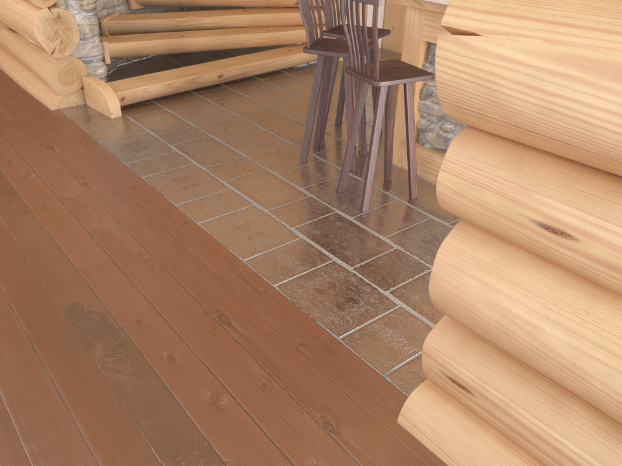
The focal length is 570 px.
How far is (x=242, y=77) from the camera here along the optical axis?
611 cm

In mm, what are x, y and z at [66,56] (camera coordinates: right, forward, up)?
(-2169, 5102, 1570)

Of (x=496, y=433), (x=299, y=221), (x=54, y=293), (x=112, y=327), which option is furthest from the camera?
(x=299, y=221)

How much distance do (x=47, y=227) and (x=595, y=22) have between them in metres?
3.18

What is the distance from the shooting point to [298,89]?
19.6 ft

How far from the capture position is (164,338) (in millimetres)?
2671

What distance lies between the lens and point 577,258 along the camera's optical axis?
1.53m

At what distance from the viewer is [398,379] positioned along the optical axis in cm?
248

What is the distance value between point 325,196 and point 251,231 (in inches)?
26.4

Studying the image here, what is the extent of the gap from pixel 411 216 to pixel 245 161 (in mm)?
1410

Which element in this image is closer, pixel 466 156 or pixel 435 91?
pixel 466 156

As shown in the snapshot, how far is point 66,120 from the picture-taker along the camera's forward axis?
508 cm

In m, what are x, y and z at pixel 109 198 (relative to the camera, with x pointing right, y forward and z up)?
(-1.35, 3.84, 0.23)

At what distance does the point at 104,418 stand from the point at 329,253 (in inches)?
60.4

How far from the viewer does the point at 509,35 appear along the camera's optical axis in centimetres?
147

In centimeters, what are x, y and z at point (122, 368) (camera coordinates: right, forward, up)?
(-82, 250, -59)

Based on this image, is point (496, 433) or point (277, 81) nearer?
point (496, 433)

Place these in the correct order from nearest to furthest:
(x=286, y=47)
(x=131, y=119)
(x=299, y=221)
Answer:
(x=299, y=221) < (x=131, y=119) < (x=286, y=47)

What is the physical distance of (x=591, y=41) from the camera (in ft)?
4.32

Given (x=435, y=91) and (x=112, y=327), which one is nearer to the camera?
(x=112, y=327)

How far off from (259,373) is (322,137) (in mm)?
2768

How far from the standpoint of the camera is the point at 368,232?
11.6 feet

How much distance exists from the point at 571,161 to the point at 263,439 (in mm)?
1469
